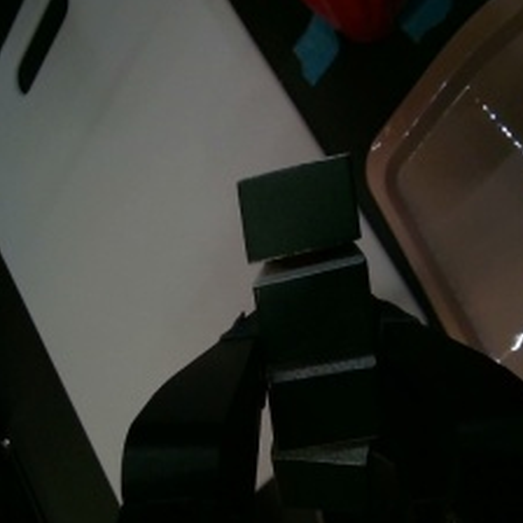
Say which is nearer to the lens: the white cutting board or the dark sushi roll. the dark sushi roll
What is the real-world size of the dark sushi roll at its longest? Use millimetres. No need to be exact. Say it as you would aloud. thirty-five millimetres
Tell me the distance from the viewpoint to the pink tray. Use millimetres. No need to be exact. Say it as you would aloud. two hundred six millimetres
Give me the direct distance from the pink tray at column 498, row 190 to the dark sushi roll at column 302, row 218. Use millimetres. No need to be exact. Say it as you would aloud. one hundred forty-nine millimetres
